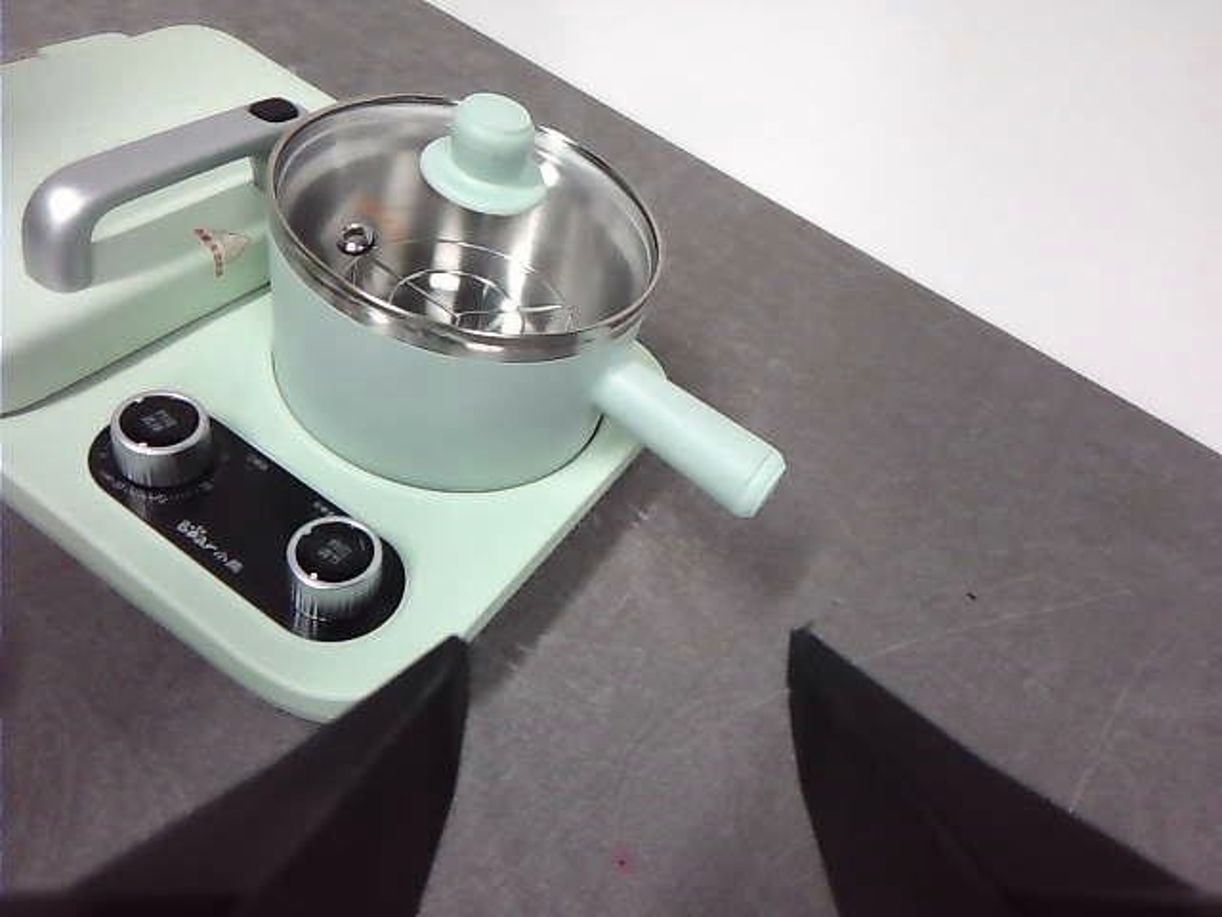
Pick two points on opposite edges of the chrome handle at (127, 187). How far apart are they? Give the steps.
Real size ~ 11.0 cm
Endpoints: (25, 262), (238, 107)
Apparent size = sqrt((238 - 25)**2 + (262 - 107)**2) = 263 px
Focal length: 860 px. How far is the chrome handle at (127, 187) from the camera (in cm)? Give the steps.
Depth = focal length * real size / apparent size = 860 * 11.0 / 263 = 36.0 cm
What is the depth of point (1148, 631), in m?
0.516
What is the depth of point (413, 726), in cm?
9.6
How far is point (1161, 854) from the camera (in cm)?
41.5
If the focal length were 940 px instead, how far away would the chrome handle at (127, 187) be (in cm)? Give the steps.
Depth = focal length * real size / apparent size = 940 * 11.0 / 263 = 39.3 cm
